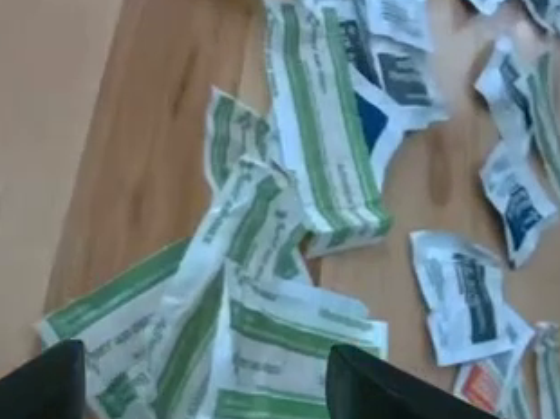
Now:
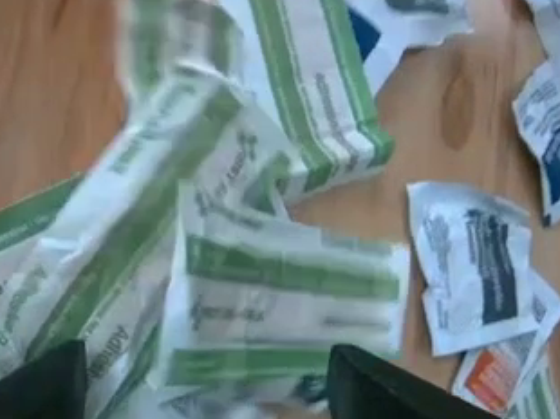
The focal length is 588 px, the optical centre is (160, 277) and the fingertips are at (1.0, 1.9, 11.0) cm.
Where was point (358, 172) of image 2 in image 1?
[366, 239]
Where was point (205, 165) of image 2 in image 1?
[259, 234]
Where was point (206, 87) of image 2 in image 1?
[259, 176]
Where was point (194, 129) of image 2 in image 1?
[252, 207]
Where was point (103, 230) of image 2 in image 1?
[202, 288]
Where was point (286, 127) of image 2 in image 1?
[316, 199]
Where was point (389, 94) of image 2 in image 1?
[394, 165]
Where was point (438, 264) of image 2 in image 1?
[436, 294]
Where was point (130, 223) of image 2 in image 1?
[220, 279]
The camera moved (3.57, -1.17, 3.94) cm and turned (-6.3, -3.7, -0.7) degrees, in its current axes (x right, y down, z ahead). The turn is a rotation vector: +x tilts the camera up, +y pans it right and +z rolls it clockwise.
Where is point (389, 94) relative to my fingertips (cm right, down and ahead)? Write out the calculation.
Match in image 1: (394, 165)
Lens distortion: small
Without the rotation = (394, 165) rotated by (6.3, 3.7, 0.7) degrees = (448, 95)
Parallax in x = 448 - 389 = 59 px
Pixels from centre = 448 - 160 = 288 px
Depth = (focal length · move right - pixels from centre · move ahead) / parallax = (588 · 3.57 - 288 · 3.94) / 59 = (2099.16 - 1134.72) / 59 = 964.44 / 59 = 16.3 cm
Right of the camera = (x - centre x) · depth / focal length = (389 - 160) · 16.3 / 588 = 6.3 cm
Down from the camera = (y - centre y) · depth / focal length = (94 - 277) · 16.3 / 588 = -5.1 cm
Offset = (right, down, depth) - fingertips = (6.3, -5.1, 16.3) - (1.0, 1.9, 11.0) = (5.3, -7.0, 5.3) cm
Between the fingers? no
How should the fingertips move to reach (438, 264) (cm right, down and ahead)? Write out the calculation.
Match in image 1: (436, 294)
Lens distortion: small
Without the rotation = (436, 294) rotated by (6.3, 3.7, 0.7) degrees = (485, 232)
Parallax in x = 485 - 438 = 47 px
Pixels from centre = 485 - 160 = 325 px
Depth = (focal length · move right - pixels from centre · move ahead) / parallax = (588 · 3.57 - 325 · 3.94) / 47 = (2099.16 - 1280.5) / 47 = 818.66 / 47 = 17.4 cm
Right of the camera = (x - centre x) · depth / focal length = (438 - 160) · 17.4 / 588 = 8.2 cm
Down from the camera = (y - centre y) · depth / focal length = (264 - 277) · 17.4 / 588 = -0.4 cm
Offset = (right, down, depth) - fingertips = (8.2, -0.4, 17.4) - (1.0, 1.9, 11.0) = (7.2, -2.3, 6.4) cm
Between the fingers? no
